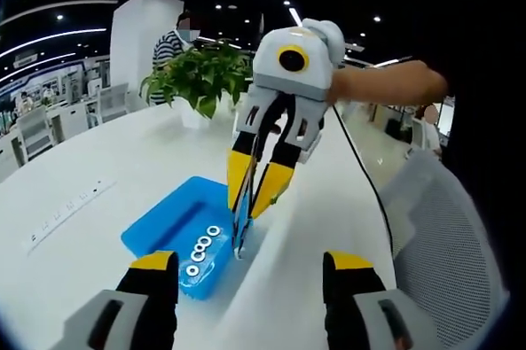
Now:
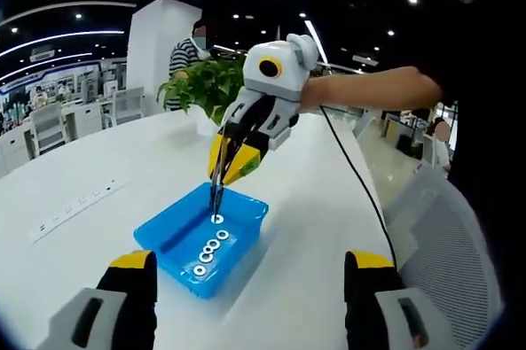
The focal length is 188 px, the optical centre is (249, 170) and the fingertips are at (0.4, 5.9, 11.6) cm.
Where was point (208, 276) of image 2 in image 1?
[202, 276]
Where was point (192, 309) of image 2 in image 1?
[188, 311]
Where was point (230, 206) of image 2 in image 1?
[218, 199]
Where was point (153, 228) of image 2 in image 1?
[143, 227]
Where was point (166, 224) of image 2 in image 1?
[155, 223]
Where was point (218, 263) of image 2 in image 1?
[211, 262]
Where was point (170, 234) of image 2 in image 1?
[160, 233]
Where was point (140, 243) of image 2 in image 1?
[127, 244]
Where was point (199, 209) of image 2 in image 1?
[188, 205]
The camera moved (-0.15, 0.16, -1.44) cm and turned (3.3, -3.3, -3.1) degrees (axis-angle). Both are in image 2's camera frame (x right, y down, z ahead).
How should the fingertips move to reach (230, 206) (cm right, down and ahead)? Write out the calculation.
Match in image 1: (218, 199)
Lens distortion: small
Without the rotation = (218, 199) rotated by (-3.3, 3.3, 3.1) degrees = (227, 208)
Disparity in x = 227 - 230 = -3 px, too small to triangulate
Depth: about 31.5 cm
Right of the camera: about -3.3 cm
Down from the camera: about 6.3 cm
From the fingertips = (right, down, depth) - fingertips = (-3.3, 6.3, 31.5) - (0.4, 5.9, 11.6) = (-3.7, 0.4, 19.9) cm
If I closed now, would that point be between the fingertips? no
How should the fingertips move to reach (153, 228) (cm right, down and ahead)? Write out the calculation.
Match in image 1: (143, 227)
Lens distortion: too large to triangulate
Depth: about 22.5 cm
Right of the camera: about -13.2 cm
Down from the camera: about 8.0 cm
From the fingertips = (right, down, depth) - fingertips = (-13.2, 8.0, 22.5) - (0.4, 5.9, 11.6) = (-13.6, 2.1, 10.9) cm
If I closed now, would that point be between the fingertips? no
